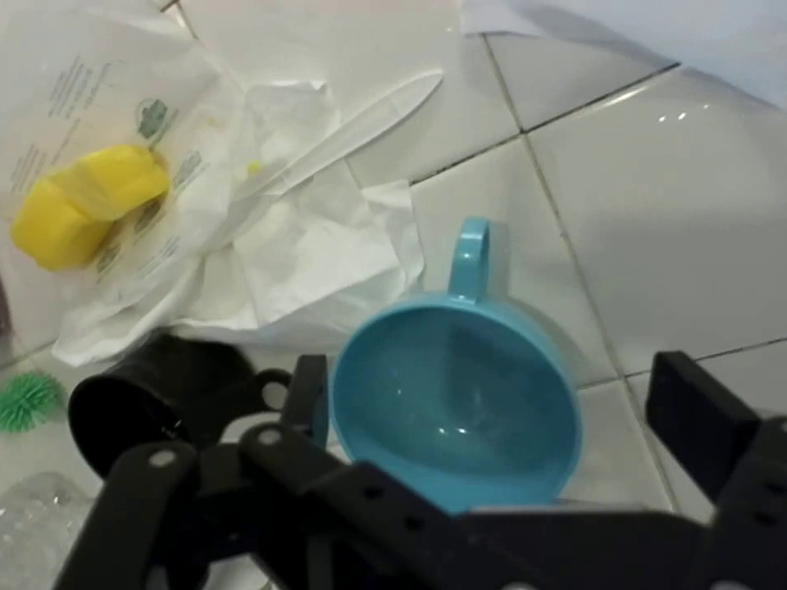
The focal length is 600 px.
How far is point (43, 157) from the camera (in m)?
0.289
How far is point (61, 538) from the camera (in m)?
0.402
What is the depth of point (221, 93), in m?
0.263
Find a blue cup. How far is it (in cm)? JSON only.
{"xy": [453, 410], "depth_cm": 26.6}
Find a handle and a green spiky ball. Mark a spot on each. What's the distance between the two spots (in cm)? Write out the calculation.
Handle: at (468, 279), depth ≈ 22.3 cm
Green spiky ball: at (24, 402), depth ≈ 36.5 cm
Offset in the image plane ≈ 25.8 cm
Depth offset = 36.5 - 22.3 = 14.2 cm
Distance = √(offset in the image plane² + depth offset²) = √(25.8² + 14.2²) = 29.4 cm
